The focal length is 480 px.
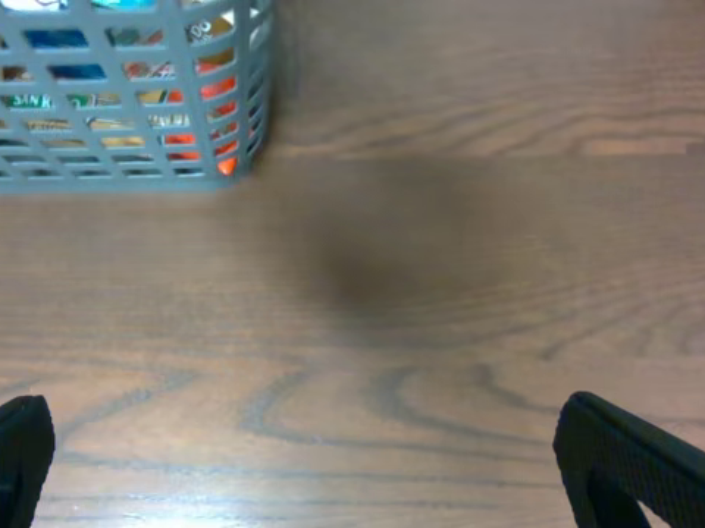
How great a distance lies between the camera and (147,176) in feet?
1.11

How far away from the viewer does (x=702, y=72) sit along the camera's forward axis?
49.7 centimetres

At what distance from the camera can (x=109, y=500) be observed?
0.30 m

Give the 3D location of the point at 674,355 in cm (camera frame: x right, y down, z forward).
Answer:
(24.6, 7.0, 38.8)

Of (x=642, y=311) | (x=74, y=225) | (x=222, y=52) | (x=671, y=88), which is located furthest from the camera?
(x=671, y=88)

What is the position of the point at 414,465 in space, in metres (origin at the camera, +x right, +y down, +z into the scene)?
(0.042, 0.140, 0.335)

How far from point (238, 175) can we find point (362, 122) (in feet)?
0.40

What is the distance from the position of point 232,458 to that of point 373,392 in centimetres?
10.9

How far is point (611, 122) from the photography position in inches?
18.21

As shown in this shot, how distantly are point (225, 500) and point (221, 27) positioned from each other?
0.951ft

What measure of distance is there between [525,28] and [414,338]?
1.126 feet

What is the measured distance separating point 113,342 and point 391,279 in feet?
0.71

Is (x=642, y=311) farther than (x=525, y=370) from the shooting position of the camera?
Yes

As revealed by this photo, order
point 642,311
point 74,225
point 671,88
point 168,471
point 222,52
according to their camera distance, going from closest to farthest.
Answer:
1. point 222,52
2. point 168,471
3. point 74,225
4. point 642,311
5. point 671,88

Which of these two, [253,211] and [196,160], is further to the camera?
[253,211]

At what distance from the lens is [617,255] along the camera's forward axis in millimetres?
413

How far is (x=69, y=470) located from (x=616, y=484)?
0.34 meters

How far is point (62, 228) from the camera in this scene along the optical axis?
361 millimetres

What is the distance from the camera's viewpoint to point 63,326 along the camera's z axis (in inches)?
13.20

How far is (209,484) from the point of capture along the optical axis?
31.3 cm

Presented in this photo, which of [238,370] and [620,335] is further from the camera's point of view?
[620,335]

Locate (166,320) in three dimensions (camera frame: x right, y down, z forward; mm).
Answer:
(-140, 43, 347)

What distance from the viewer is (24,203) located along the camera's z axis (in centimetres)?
36.3
